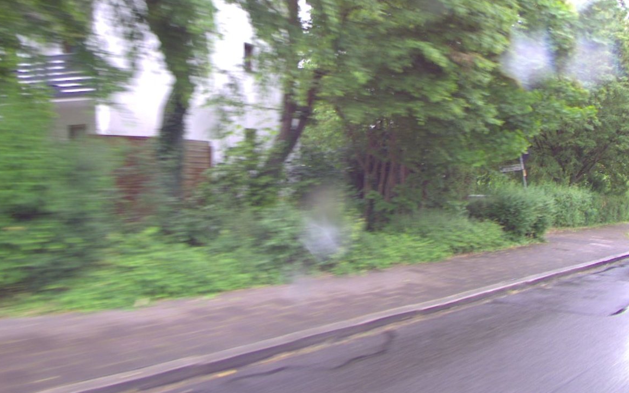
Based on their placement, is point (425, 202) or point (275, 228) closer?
point (275, 228)

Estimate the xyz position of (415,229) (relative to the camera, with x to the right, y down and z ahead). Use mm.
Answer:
(2313, 752, 12999)

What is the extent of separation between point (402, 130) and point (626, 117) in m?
21.0

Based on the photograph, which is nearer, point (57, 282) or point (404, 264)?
point (57, 282)

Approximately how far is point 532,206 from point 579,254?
202 cm

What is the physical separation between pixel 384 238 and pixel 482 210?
21.1 feet

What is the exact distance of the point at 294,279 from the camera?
27.7 ft

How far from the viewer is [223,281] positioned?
7.51 metres

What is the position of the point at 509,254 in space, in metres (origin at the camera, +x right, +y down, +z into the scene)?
(4.71, 1.36, 13.87)

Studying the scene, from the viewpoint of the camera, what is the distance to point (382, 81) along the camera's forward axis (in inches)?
369

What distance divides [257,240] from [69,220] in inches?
143

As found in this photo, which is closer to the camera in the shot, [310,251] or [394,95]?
[310,251]

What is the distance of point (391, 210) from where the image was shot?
16552 millimetres

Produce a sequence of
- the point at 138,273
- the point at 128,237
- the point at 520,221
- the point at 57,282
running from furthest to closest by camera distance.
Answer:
the point at 520,221 > the point at 128,237 > the point at 138,273 > the point at 57,282

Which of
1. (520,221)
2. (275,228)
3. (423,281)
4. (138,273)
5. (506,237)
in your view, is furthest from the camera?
(520,221)

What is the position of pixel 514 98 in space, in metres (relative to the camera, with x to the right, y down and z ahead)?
(4.24, -2.04, 12.18)

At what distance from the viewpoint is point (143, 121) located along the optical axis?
13.7 m

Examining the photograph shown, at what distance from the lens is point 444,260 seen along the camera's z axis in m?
11.9

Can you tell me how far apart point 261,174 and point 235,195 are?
0.77 m

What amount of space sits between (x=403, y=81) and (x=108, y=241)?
5306mm

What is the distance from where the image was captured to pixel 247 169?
12.0 m

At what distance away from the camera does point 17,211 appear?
5.42m

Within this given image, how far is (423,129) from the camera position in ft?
35.1
